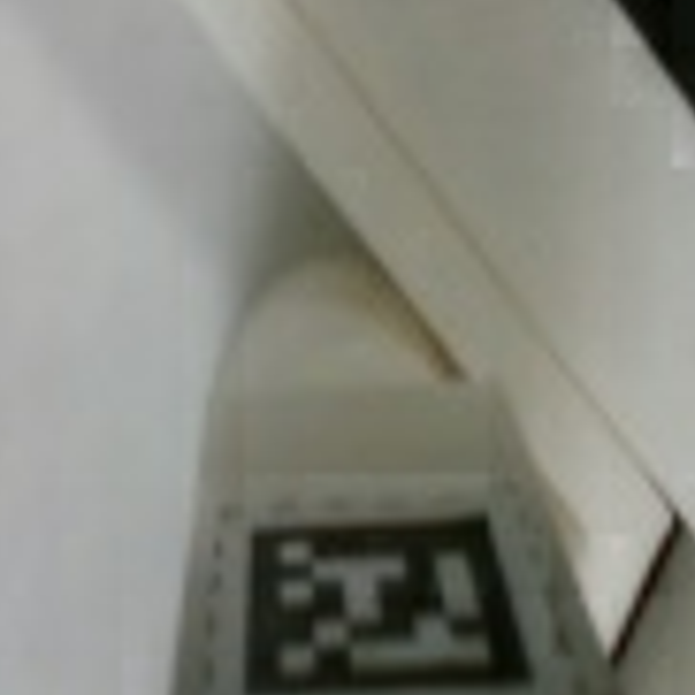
Estimate how far from the lens the spot at (3, 416) is. Round it. 6in.
Distance of the spot at (523, 42) relative to the spot at (309, 34)? Round it. 1in.
How far back from the lens is the spot at (675, 668)? Round it. 6in.
Depth estimate for the spot at (607, 72), please. Round it. 5in.
How much distance separates the camera from the spot at (332, 301)? Round it. 6in.
Depth to the spot at (309, 34), please. Round it. 5in.
I'd like the distance from the camera to the spot at (530, 72). Round it. 5in.
What's the spatial distance between the spot at (3, 416) and the spot at (607, 72)? Round it. 3in.
